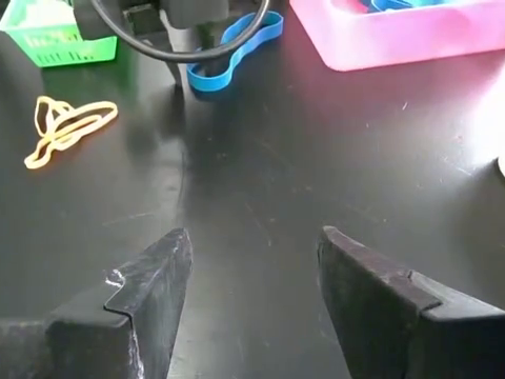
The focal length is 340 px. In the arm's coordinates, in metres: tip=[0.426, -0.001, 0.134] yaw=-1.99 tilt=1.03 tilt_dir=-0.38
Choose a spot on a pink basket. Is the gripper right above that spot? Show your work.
Pink basket: at (362, 40)
Where the gripper would land: (254, 350)
Error right in the image: about 0.118 m
Error up in the image: about 0.271 m
Image right, in the arm's axes = (cos(yaw), sin(yaw)) = (cos(-1.99), sin(-1.99)) = (-0.407, -0.913)
Image up, in the arm's axes = (-sin(yaw), cos(yaw)) = (0.913, -0.407)
Move = error right * image right + error up * image up = 0.118 * (-0.407, -0.913) + 0.271 * (0.913, -0.407) = (0.199, -0.218) m
Target = tip + move = (0.426, -0.001) + (0.199, -0.218) = (0.625, -0.219) m
Length of the move = sqrt(0.199^2 + (-0.218)^2) = 0.295 m
Lined up (within 0.02 m)? 0.295 >= 0.02, so no
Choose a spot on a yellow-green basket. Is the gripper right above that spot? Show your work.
Yellow-green basket: at (52, 43)
Where the gripper would land: (254, 350)
Error right in the image: about -0.204 m
Error up in the image: about 0.292 m
Image right, in the arm's axes = (cos(yaw), sin(yaw)) = (cos(-1.99), sin(-1.99)) = (-0.407, -0.913)
Image up, in the arm's axes = (-sin(yaw), cos(yaw)) = (0.913, -0.407)
Move = error right * image right + error up * image up = -0.204 * (-0.407, -0.913) + 0.292 * (0.913, -0.407) = (0.350, 0.067) m
Target = tip + move = (0.426, -0.001) + (0.350, 0.067) = (0.776, 0.066) m
Length of the move = sqrt(0.350^2 + 0.067^2) = 0.356 m
Lined up (within 0.02 m)? 0.356 >= 0.02, so no
